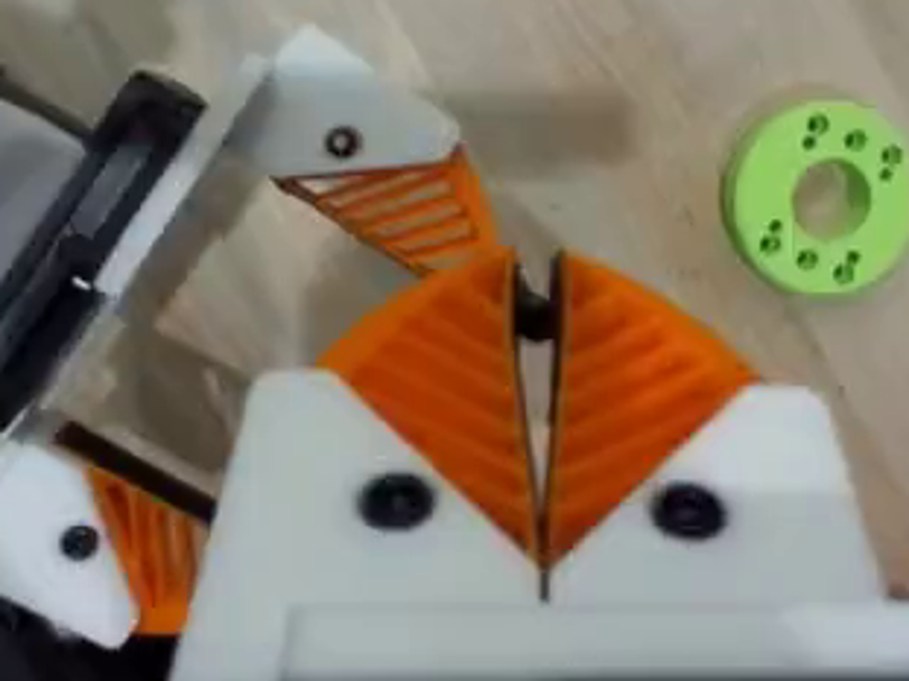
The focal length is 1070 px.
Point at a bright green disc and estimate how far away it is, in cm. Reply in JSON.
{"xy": [825, 130], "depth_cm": 47.4}
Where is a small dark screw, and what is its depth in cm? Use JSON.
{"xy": [77, 539], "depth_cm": 29.0}
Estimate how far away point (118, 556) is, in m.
0.290
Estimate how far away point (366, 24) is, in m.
0.459
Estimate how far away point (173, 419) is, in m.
0.464
